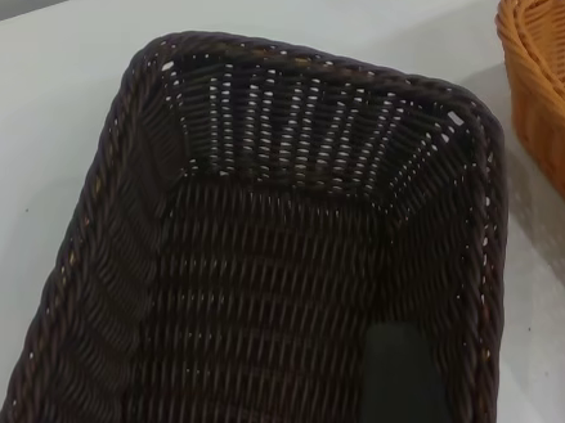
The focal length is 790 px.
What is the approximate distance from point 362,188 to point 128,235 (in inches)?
6.21

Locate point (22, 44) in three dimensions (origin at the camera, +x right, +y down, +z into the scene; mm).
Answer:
(-187, -121, 564)

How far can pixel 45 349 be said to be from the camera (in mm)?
346

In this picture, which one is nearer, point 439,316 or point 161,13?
point 439,316

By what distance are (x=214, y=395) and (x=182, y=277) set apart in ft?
0.24

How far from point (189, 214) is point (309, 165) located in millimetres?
81

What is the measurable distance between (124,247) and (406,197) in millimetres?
174

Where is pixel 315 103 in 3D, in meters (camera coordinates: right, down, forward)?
(0.019, -0.063, 0.456)

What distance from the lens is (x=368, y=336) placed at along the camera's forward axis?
17.43 inches

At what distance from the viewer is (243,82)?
1.475 feet

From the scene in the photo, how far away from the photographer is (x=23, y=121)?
20.86 inches

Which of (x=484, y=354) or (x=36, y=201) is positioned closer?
(x=484, y=354)

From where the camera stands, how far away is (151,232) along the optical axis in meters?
0.46

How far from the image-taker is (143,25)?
0.58 metres

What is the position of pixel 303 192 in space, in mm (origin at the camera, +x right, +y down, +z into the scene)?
(13, -12, 500)

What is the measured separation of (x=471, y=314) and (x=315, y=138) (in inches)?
6.17

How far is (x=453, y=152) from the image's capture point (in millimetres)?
441

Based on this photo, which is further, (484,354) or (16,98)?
(16,98)

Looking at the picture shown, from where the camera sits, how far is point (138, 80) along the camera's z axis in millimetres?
419

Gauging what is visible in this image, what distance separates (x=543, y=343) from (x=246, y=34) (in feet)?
0.98

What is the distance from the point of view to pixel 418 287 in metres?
0.43
